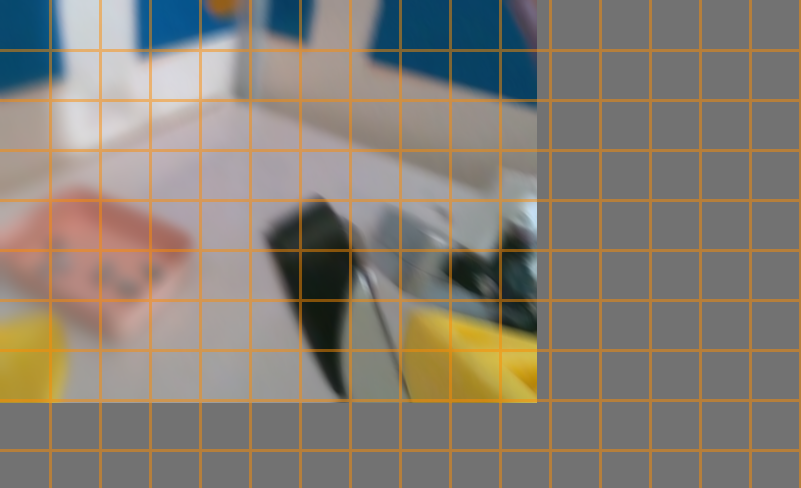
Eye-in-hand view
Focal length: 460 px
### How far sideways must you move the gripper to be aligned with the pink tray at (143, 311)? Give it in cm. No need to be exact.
About 8 centimeters left, I think.

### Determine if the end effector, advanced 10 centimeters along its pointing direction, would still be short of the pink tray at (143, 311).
Yes

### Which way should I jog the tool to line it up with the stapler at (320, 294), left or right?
Hmm, right.

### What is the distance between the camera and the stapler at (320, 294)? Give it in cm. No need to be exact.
The camera is 15 centimeters from the stapler at (320, 294).

